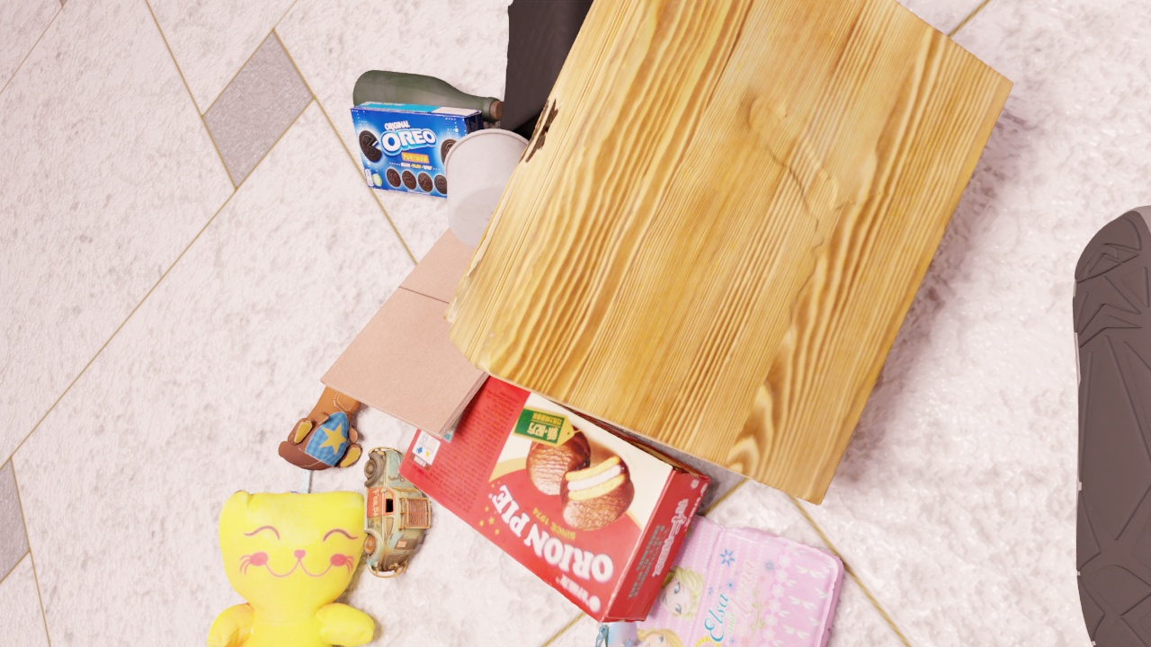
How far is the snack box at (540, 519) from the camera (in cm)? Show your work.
Opposite edges: (414, 431), (674, 561)
Physical span ~ 22.0 cm
Span in pixels = sqrt((674 - 414)**2 + (561 - 431)**2) = 291 px
Focal length ~ 830 px
Distance from the camera = focal length * physical span / span in pixels = 830 * 22.0 / 291 = 62.7 cm
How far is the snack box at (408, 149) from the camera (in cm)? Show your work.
Opposite edges: (353, 127), (484, 127)
Physical span ~ 12.4 cm
Span in pixels = 484 - 353 = 131 px
Distance from the camera = focal length * physical span / span in pixels = 830 * 12.4 / 131 = 78.6 cm
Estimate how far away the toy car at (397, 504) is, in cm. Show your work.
Opposite edges: (391, 448), (393, 576)
Physical span ~ 11.1 cm
Span in pixels = sqrt((393 - 391)**2 + (576 - 448)**2) = 128 px
Distance from the camera = focal length * physical span / span in pixels = 830 * 11.1 / 128 = 72.0 cm
